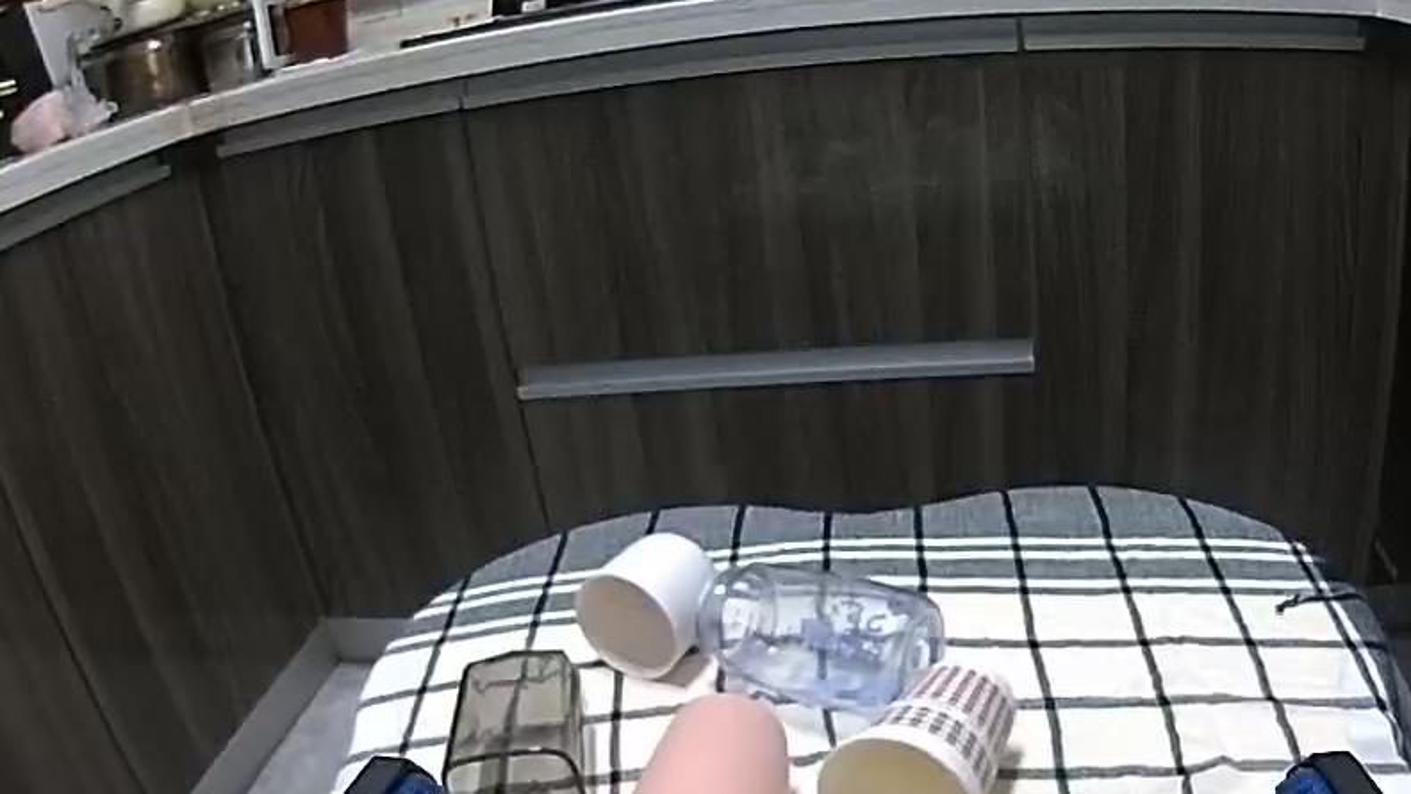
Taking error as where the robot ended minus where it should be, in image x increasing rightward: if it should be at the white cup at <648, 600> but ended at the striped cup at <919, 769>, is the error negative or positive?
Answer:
positive
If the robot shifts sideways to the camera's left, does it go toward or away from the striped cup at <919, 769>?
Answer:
away from
